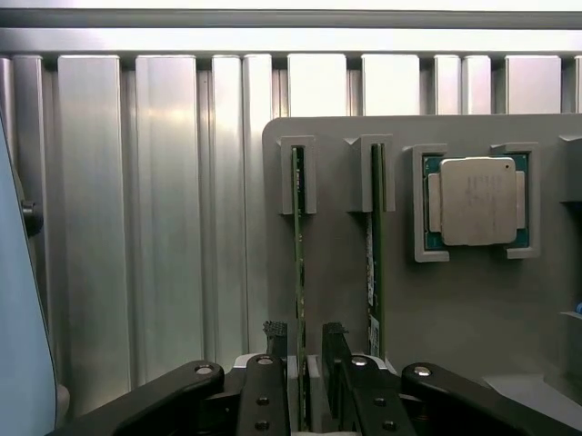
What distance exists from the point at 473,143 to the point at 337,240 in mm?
89

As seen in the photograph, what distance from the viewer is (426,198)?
17.7 cm

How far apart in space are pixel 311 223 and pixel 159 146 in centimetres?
9.1

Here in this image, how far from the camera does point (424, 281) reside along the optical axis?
0.188 meters

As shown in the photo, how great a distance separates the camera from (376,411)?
77 millimetres

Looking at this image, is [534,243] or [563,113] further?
[563,113]

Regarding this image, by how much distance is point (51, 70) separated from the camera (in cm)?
18.9

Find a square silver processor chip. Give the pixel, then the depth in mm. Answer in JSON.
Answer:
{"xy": [477, 201], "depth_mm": 174}

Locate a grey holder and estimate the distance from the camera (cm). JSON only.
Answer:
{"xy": [455, 318], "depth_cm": 19.0}

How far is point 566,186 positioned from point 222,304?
196 millimetres

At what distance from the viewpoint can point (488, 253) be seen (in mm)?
189

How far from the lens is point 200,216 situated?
0.194 meters

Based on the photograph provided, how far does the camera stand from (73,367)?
0.628 ft

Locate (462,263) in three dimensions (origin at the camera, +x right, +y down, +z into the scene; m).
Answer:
(0.091, 0.022, 0.189)

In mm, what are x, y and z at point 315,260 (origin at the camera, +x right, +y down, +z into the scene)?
(13, 20, 185)

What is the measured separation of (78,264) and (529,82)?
0.266 meters

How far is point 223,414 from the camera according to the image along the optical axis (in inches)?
3.57
